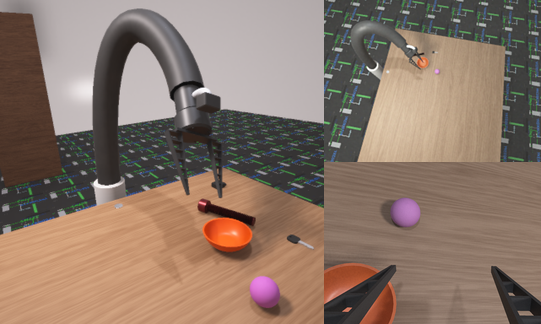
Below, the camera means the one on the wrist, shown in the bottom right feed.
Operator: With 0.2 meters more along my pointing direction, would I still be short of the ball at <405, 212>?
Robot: No
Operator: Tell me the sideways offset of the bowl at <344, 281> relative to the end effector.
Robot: Left 0.116 meters
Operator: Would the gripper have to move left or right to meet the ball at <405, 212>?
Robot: Left
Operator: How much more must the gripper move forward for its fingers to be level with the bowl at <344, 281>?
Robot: 0.071 meters
